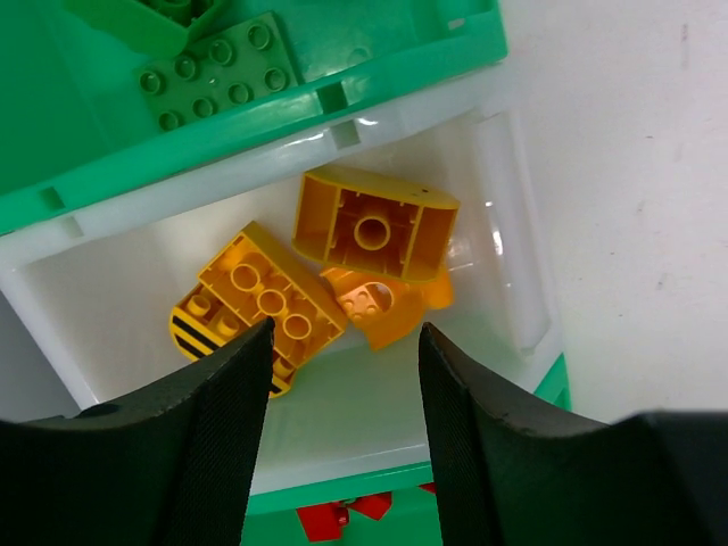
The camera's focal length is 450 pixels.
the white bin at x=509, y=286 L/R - Right.
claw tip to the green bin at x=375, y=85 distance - 7.6 cm.
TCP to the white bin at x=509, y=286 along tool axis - 2.4 cm.
